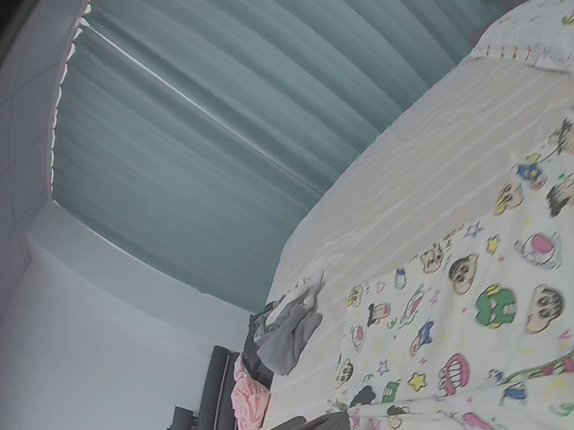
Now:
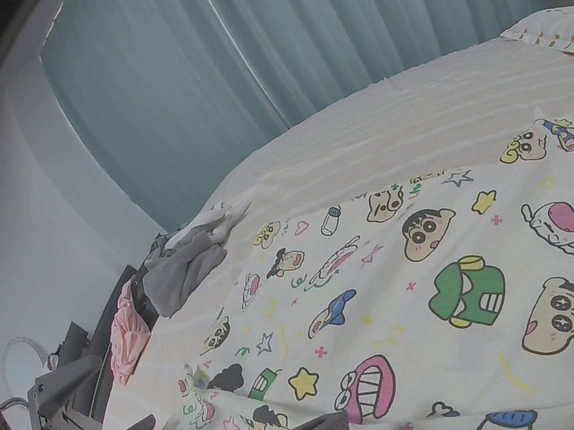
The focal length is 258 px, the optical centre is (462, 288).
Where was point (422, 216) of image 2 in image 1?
[458, 264]
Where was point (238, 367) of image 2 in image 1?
[368, 387]
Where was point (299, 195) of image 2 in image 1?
[365, 260]
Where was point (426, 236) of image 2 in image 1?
[464, 276]
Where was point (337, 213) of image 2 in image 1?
[402, 272]
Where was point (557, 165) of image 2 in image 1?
[532, 204]
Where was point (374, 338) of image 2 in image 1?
[451, 345]
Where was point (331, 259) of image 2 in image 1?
[409, 304]
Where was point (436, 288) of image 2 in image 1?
[477, 309]
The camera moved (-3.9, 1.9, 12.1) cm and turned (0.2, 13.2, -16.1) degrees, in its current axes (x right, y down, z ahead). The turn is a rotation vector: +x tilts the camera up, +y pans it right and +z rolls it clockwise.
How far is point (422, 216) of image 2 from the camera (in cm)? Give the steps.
Match in image 1: (458, 264)
Lens distortion: small
Without the rotation = (458, 264) rotated by (-0.2, -13.2, 16.1) degrees = (405, 256)
Disparity in y = 256 - 216 = 40 px
Pixels from centre = 256 - 288 = -32 px
Depth = (focal length * move down - pixels from centre * move ahead) / disparity = (258 * 1.9 - (-32) * 12.1) / 40 = (490.2 - (-387.2)) / 40 = 877.4 / 40 = 21.9 cm
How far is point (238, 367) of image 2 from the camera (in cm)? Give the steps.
Match in image 1: (368, 387)
Lens distortion: too large to triangulate
Depth by eye ≈ 19.0 cm
